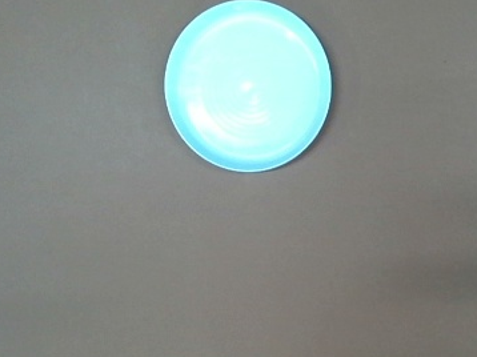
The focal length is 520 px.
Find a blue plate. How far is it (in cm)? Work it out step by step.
Pixel: (249, 71)
Edge pixels: (248, 0), (248, 171)
Size in the image = 171 - 0 = 171 px
Physical size ≈ 18.5 cm
Distance from the camera = focal length × physical size / size in the image = 520 × 18.5 / 171 = 56.3 cm
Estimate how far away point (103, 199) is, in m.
0.611
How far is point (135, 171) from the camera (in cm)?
60.4
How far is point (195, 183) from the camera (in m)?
0.603
